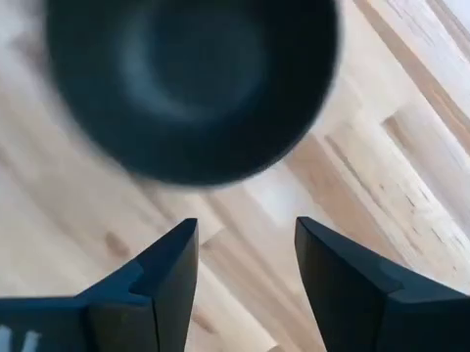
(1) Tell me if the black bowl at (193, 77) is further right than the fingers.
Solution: No.
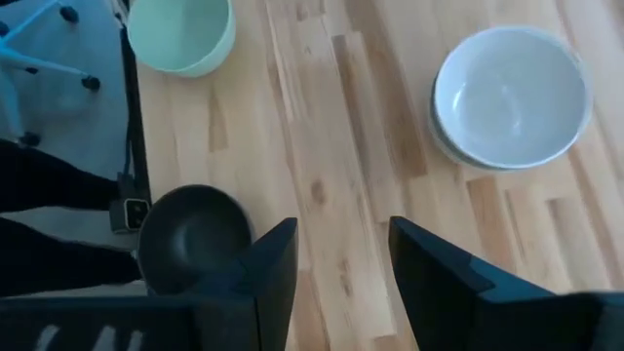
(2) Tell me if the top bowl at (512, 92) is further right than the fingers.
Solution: Yes.
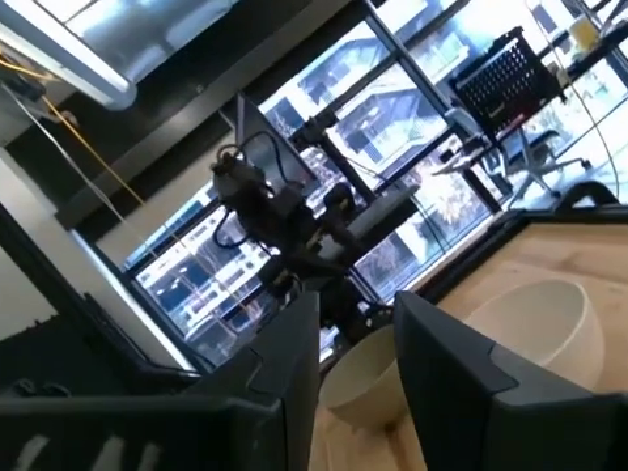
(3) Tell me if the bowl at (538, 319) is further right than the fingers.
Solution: Yes.
